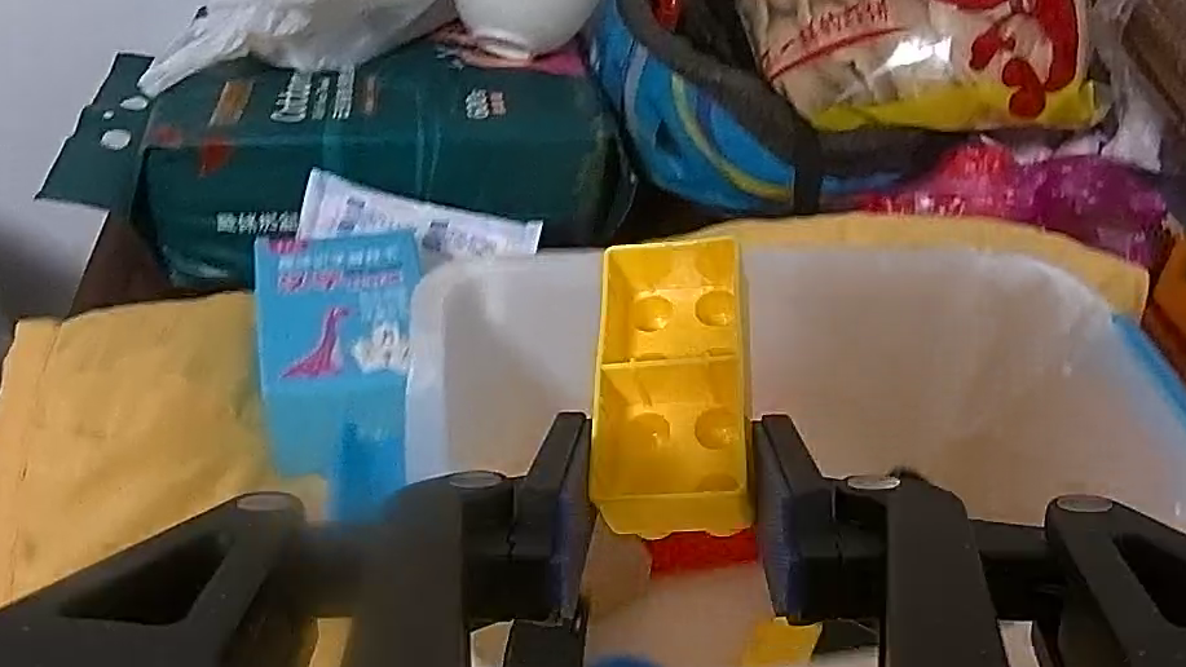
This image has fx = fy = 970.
Distance from the white plastic bin located at (1062, 338) to the yellow building block located at (674, 389), in cm? Round it. Write numbers in words.
twenty-nine centimetres

Compute the depth of the yellow building block located at (674, 389) in camera coordinates. In cm, please. Round it. Write numbers in words.
fifteen centimetres

